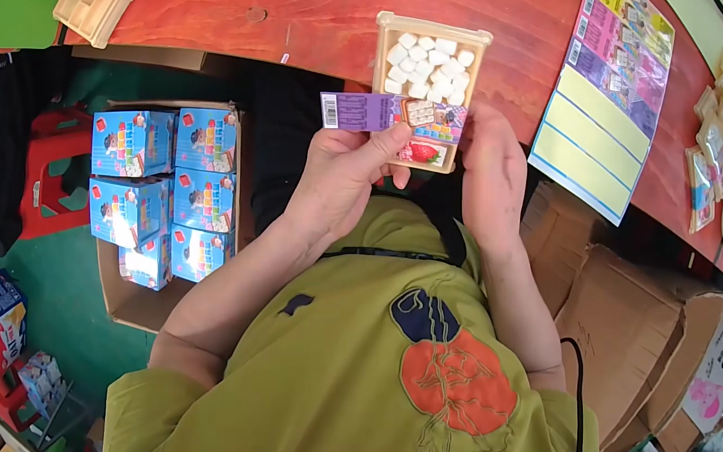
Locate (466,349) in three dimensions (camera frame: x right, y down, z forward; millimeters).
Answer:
(84, 97, 246)

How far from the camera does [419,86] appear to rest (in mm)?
235

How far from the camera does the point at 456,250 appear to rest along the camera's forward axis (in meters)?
0.363

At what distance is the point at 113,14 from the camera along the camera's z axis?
26.5 cm

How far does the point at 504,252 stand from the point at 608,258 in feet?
1.915

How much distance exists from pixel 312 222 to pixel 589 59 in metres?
0.365

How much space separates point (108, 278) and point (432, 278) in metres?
0.878

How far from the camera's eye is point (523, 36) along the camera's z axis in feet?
0.965

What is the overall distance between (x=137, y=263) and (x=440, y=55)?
903mm

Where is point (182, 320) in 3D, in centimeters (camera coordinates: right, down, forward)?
(-18.3, 9.6, 30.3)

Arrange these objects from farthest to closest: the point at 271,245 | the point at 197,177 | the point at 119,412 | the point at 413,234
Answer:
the point at 197,177, the point at 413,234, the point at 271,245, the point at 119,412

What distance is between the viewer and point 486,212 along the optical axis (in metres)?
0.267

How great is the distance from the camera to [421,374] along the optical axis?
0.218 m

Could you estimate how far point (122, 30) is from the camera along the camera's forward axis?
0.290 m

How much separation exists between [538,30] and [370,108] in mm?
230

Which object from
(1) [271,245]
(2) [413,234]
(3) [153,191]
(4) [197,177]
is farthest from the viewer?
(4) [197,177]

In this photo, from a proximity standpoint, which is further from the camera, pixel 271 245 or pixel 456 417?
pixel 271 245

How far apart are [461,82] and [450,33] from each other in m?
0.040

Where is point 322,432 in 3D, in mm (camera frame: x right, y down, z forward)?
(-22, 119, 169)

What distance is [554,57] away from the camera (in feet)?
0.981

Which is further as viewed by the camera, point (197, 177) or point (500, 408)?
point (197, 177)

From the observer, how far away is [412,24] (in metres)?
0.199

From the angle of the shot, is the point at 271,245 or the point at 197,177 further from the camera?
the point at 197,177
